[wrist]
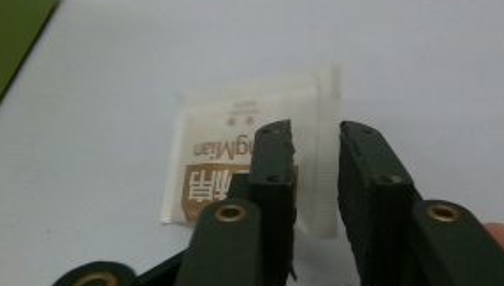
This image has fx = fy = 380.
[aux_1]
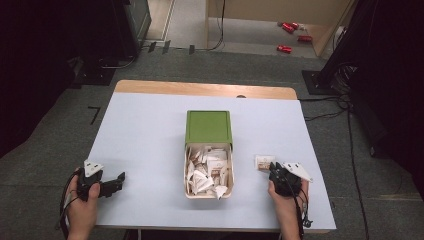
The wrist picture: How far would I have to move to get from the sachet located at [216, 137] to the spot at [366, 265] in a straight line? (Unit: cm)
Looks like 7.2cm.
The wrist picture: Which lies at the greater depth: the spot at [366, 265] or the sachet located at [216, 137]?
That's the sachet located at [216, 137].
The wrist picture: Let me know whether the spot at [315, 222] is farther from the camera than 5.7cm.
Yes.
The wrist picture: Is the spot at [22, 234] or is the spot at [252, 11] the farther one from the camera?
The spot at [252, 11], it's more distant.
